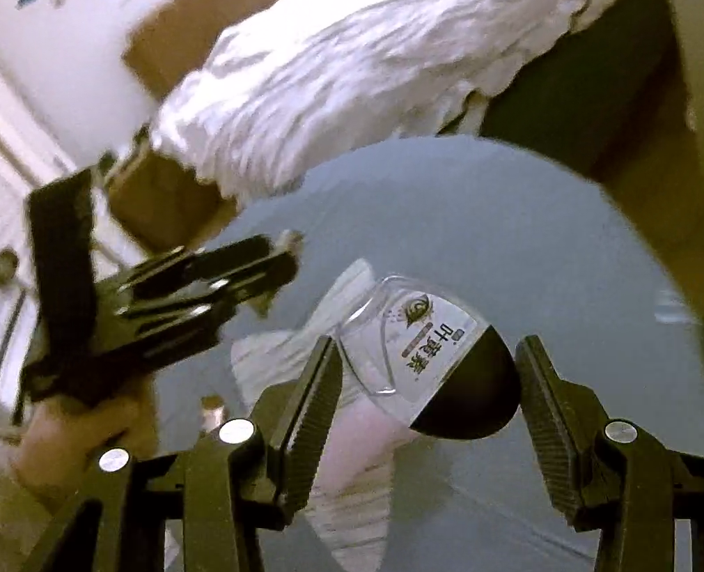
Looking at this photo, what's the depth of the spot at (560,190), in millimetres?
The depth is 245 mm.

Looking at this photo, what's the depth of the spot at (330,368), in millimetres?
The depth is 116 mm.

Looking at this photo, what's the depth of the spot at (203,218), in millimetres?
The depth is 2100 mm.

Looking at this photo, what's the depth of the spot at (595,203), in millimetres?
The depth is 223 mm.

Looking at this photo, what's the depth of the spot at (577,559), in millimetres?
The depth is 132 mm.

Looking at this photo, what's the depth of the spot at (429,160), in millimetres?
The depth is 344 mm.

